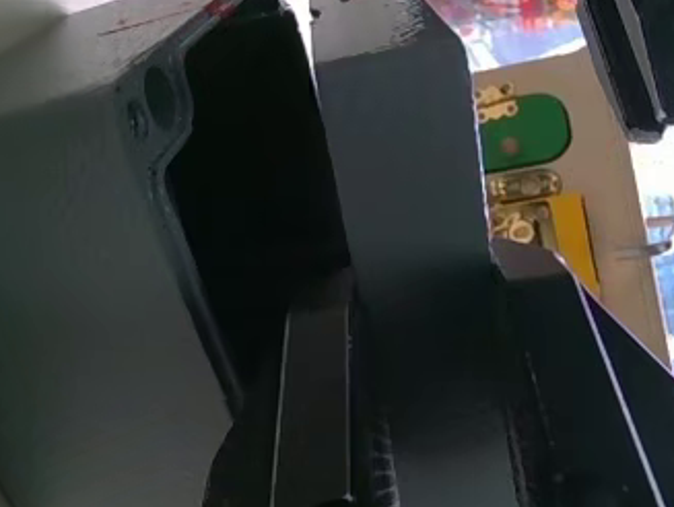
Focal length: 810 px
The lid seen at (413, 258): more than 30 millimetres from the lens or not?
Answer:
yes
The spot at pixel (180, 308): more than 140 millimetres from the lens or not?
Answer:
no
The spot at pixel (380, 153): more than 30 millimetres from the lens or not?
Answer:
yes
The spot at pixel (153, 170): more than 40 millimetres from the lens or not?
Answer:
yes
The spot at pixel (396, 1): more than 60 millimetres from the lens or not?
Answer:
yes
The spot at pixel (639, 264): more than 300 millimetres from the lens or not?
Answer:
yes
